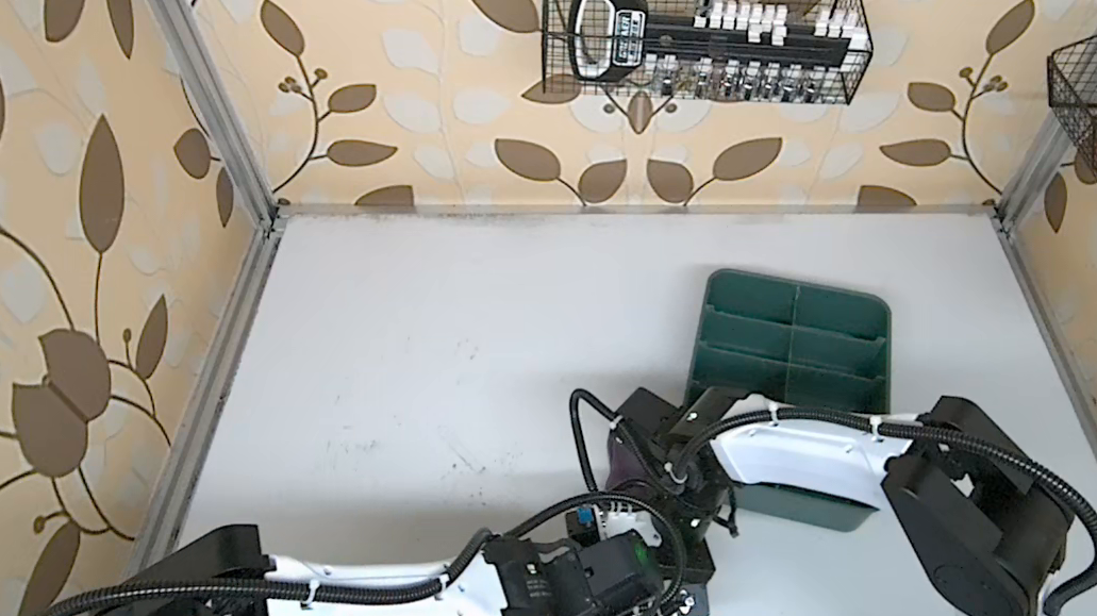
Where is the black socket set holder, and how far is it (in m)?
(730, 50), 0.846 m
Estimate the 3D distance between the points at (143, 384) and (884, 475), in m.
0.867
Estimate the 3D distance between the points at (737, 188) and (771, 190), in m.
0.054
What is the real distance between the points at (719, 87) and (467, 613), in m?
0.627
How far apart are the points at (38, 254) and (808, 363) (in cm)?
85.1
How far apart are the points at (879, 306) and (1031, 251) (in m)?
0.392
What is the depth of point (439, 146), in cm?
117.0
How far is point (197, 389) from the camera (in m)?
1.082
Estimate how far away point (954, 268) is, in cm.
116.5
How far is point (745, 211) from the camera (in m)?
1.231
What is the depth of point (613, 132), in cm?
114.8
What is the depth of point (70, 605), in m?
0.413
